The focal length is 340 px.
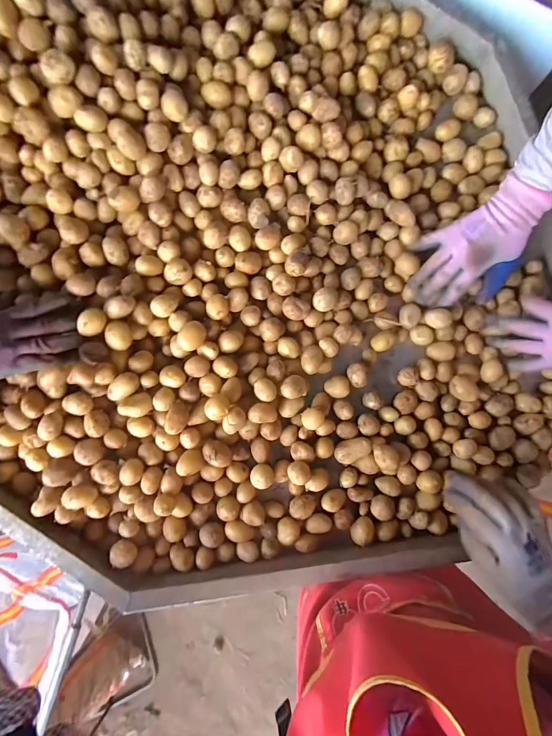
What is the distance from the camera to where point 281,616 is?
1182 millimetres

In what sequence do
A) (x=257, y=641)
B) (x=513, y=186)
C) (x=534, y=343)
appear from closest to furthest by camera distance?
(x=513, y=186)
(x=534, y=343)
(x=257, y=641)

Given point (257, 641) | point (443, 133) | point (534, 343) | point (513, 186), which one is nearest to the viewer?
point (513, 186)

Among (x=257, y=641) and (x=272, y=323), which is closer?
(x=272, y=323)

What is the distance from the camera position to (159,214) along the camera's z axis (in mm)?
463

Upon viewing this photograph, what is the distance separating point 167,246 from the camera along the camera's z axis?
474mm

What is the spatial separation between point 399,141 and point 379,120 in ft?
0.162

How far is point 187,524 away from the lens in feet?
1.569

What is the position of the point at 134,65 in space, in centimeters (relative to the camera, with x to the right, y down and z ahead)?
(-17.7, -37.8, 43.2)

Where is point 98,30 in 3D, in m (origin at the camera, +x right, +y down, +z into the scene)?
(-0.216, -0.409, 0.418)

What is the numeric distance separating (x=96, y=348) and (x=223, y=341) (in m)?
0.163

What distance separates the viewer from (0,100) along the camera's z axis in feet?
1.349

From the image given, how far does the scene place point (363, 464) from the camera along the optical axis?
0.493 metres

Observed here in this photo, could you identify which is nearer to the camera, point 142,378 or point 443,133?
point 142,378

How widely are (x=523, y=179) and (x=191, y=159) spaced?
0.440m

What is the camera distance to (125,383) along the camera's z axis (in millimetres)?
452

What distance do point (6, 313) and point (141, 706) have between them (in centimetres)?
140.6

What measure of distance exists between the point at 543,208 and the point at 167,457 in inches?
23.39

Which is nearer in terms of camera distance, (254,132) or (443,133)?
(254,132)

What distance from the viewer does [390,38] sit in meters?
0.555

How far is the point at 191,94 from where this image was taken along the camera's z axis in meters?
0.471

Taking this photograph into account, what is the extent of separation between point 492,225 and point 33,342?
61.6 cm

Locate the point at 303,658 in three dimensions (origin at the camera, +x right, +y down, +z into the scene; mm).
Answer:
(41, 440, 523)
